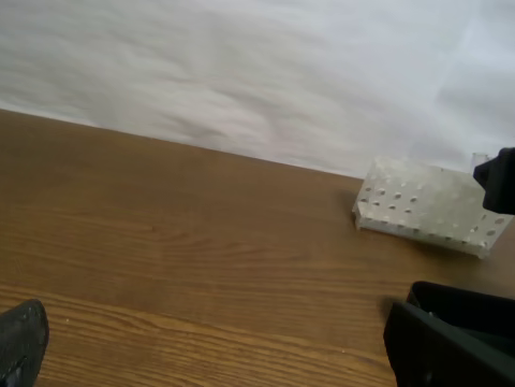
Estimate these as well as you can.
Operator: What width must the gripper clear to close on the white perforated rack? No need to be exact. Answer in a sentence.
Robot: I'd say 10 cm.
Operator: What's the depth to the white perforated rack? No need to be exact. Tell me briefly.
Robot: About 45 cm.
